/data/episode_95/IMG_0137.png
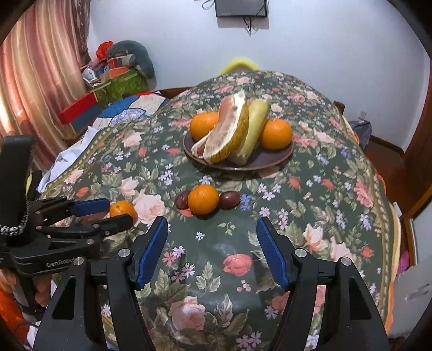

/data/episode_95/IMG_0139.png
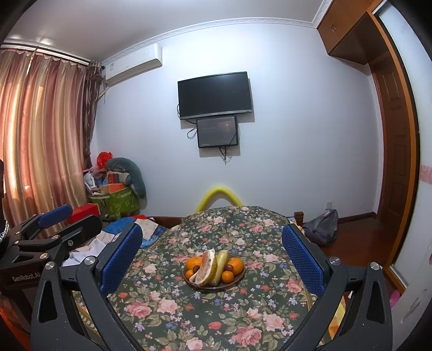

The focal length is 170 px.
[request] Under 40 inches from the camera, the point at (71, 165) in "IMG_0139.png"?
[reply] No.
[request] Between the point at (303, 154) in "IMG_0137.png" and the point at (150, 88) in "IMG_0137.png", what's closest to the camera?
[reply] The point at (303, 154) in "IMG_0137.png".
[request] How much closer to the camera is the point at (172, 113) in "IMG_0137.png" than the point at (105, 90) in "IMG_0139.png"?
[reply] 55.6 inches.
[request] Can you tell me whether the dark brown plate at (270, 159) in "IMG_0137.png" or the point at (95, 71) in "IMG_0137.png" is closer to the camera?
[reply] The dark brown plate at (270, 159) in "IMG_0137.png".
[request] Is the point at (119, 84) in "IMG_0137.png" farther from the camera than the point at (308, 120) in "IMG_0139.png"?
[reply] No.
